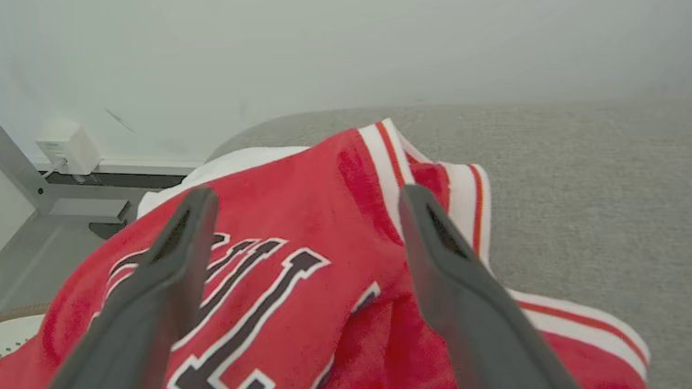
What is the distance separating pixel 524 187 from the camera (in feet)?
0.809

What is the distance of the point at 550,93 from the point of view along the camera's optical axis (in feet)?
1.889

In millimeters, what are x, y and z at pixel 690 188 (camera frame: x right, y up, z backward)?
(160, 3, -226)

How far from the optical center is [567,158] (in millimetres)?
256

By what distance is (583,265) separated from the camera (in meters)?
0.209

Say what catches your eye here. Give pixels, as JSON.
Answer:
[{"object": "garment", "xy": [307, 347]}, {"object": "small white plug", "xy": [69, 149]}]

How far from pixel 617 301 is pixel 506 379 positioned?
15.4 cm

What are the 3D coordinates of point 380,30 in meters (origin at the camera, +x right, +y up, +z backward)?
(0.043, 0.199, -0.538)

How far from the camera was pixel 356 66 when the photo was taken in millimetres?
568

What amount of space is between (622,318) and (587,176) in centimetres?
8.0

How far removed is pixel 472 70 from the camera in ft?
1.891

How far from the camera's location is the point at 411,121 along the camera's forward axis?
12.22 inches

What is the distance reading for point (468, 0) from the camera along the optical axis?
50.4cm

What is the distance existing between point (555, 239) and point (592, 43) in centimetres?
39.8
